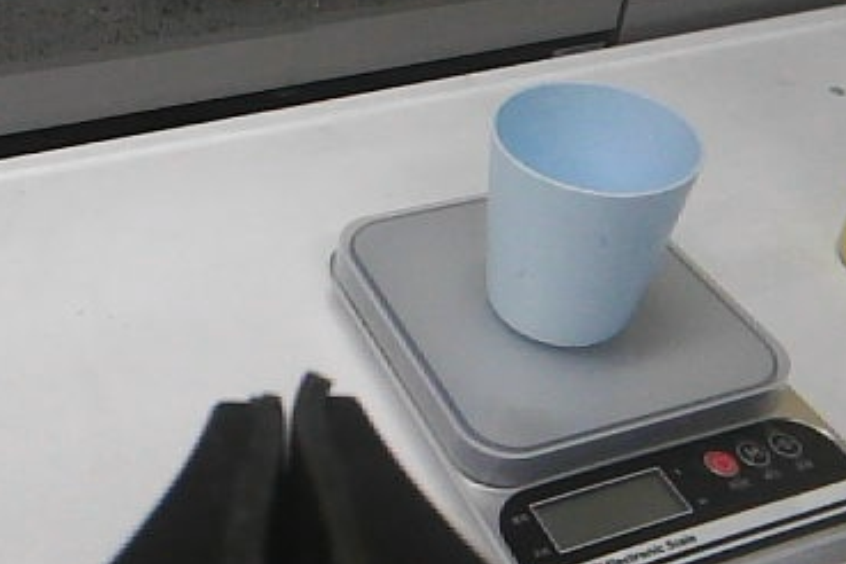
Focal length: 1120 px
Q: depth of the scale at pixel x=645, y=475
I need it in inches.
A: 16.2 in
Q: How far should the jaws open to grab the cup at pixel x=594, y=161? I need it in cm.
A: 6.7 cm
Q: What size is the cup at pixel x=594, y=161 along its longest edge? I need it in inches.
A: 3.9 in
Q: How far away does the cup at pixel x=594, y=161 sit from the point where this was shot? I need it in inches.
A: 17.4 in
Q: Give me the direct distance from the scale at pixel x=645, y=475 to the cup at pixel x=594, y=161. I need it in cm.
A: 12.0 cm
